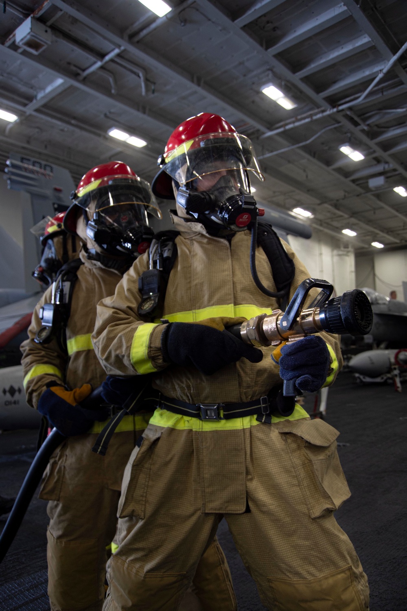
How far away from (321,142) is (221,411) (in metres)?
10.7

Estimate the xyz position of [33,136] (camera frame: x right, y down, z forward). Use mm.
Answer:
(-3865, -3847, 9570)

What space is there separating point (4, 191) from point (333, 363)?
37.4 feet

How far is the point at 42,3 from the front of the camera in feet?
18.3

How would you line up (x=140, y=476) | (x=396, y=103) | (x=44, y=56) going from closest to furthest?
1. (x=140, y=476)
2. (x=44, y=56)
3. (x=396, y=103)

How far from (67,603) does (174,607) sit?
0.66 m

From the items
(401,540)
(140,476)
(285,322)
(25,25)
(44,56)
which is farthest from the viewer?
(44,56)

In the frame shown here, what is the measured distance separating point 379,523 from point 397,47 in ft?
23.3

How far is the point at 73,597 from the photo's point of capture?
5.41 ft

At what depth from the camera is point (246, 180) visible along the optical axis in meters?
1.62

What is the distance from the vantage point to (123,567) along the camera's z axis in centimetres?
122

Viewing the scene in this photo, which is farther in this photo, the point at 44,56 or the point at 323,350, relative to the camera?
the point at 44,56

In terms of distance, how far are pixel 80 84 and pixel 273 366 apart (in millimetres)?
7525

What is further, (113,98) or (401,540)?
(113,98)

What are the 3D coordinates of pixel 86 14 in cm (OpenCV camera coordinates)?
(-156, -388, 561)

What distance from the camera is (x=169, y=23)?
607 cm

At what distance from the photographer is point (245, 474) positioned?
3.98ft

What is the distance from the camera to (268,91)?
7789 millimetres

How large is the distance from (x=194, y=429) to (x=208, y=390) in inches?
5.0

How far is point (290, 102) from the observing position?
830 cm

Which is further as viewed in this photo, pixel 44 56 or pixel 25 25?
pixel 44 56

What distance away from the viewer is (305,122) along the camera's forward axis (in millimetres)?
8773

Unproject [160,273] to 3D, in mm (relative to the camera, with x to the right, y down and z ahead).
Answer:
(-146, -107, 1429)
